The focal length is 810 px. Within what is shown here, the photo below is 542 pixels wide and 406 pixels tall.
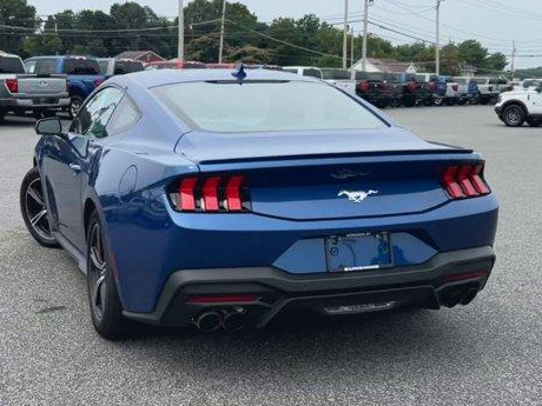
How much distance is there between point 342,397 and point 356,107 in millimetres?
2025

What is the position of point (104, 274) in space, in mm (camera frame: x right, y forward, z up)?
(-908, 4406, -391)

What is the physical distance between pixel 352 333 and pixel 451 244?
94 centimetres

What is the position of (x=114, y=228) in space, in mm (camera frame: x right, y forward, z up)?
(-783, 4060, -130)

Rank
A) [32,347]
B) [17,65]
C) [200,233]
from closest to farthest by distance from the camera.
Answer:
[200,233]
[32,347]
[17,65]

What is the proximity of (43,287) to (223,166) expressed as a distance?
8.25 ft

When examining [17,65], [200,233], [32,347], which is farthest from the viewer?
[17,65]

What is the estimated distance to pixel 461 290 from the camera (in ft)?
13.4

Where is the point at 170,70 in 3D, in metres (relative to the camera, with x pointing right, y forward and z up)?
(-0.68, 5.45, 0.90)

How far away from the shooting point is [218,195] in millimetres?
3640

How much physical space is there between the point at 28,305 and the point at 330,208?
241 centimetres

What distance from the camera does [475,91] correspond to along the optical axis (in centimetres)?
4777

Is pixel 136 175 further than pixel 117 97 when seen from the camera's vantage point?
No

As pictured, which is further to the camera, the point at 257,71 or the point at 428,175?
the point at 257,71

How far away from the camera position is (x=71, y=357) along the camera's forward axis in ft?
13.9

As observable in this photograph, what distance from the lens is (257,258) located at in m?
3.61

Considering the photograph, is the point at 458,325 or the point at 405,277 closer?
the point at 405,277

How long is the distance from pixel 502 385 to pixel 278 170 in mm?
1496

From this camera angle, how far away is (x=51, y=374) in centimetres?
397

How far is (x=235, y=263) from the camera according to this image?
11.8 feet

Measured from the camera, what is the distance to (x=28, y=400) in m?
3.66

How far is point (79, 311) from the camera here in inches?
198

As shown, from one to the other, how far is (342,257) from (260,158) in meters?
0.58
